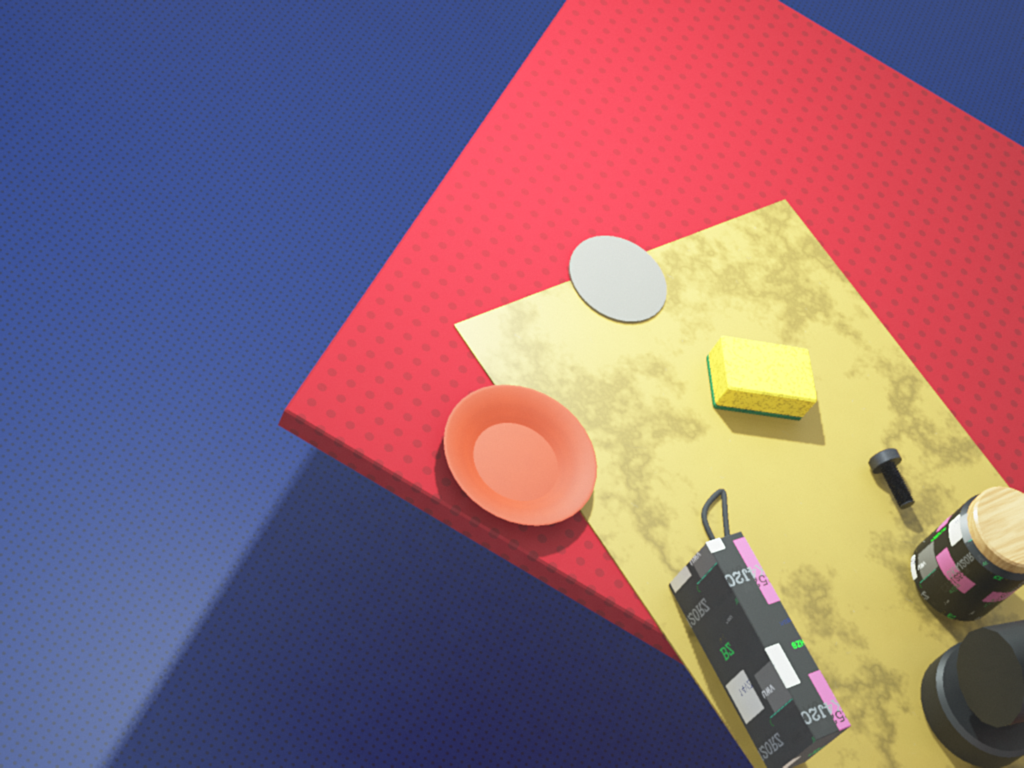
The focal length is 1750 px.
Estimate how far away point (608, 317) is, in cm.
166.1
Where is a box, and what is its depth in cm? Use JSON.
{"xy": [757, 653], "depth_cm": 143.0}
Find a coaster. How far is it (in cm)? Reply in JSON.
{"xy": [617, 279], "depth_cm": 168.9}
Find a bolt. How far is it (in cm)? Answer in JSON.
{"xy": [892, 475], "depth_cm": 164.8}
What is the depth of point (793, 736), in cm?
141.3
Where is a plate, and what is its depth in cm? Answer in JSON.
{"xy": [520, 454], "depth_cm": 153.9}
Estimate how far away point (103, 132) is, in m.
2.361
